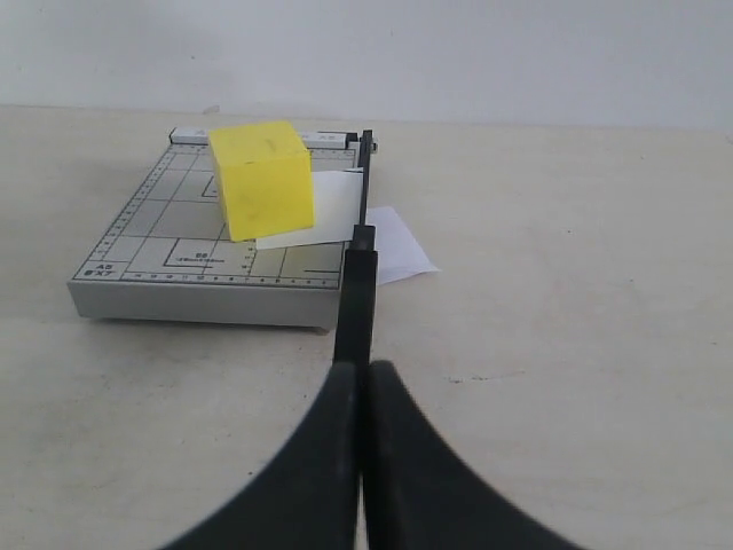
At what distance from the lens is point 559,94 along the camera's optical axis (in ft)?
2.109

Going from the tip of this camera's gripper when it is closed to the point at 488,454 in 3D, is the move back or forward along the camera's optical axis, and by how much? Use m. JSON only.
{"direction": "forward", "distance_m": 0.189}

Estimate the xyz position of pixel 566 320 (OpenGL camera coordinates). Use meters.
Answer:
(0.142, -0.049, -0.399)

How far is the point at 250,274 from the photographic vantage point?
0.372m

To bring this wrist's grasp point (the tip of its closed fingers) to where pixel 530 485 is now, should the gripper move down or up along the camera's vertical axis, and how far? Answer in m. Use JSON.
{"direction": "down", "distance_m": 0.090}

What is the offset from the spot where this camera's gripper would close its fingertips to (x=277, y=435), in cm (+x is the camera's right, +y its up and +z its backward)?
(-4.8, -7.2, -19.5)

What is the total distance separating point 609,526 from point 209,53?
586mm

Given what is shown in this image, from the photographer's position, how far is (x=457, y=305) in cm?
40.9

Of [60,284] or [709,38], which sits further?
[709,38]

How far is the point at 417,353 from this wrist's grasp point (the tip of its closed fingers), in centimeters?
25.4

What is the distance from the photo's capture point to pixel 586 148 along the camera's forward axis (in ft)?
2.063

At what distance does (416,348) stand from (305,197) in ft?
0.433

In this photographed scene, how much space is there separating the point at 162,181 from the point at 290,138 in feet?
0.445

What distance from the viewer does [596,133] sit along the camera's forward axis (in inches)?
26.15

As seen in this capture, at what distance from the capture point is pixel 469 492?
72mm

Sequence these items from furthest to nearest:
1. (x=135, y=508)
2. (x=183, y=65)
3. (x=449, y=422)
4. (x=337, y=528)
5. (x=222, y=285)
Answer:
(x=183, y=65) → (x=222, y=285) → (x=449, y=422) → (x=135, y=508) → (x=337, y=528)

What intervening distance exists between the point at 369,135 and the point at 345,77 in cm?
15.2

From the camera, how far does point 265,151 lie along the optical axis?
1.265 feet

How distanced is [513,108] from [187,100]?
0.384 meters

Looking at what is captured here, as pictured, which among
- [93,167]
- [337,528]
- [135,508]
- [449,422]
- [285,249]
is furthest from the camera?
[93,167]

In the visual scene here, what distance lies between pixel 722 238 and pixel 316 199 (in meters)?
0.347

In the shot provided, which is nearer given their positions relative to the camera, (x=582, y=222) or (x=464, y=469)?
(x=464, y=469)

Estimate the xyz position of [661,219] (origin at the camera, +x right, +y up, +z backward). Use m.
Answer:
(0.266, 0.028, -0.511)

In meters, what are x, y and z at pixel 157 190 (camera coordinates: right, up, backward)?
(-0.168, 0.048, -0.459)

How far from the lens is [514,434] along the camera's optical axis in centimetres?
32.0

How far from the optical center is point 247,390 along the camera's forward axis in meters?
0.341
